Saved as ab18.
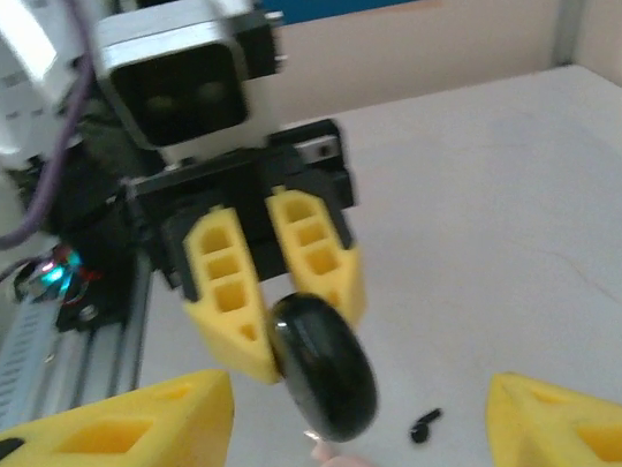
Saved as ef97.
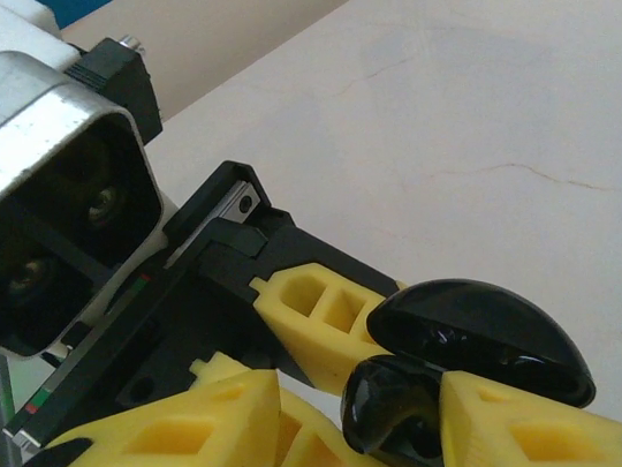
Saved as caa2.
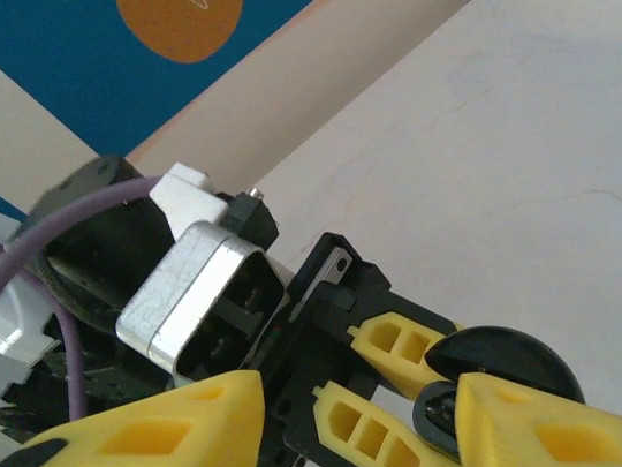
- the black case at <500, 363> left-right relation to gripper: right
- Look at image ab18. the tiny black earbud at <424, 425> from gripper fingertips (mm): 260
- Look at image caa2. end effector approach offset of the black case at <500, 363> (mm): 28
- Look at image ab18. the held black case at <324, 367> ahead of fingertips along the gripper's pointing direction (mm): 28
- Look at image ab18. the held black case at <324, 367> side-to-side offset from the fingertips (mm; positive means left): 10
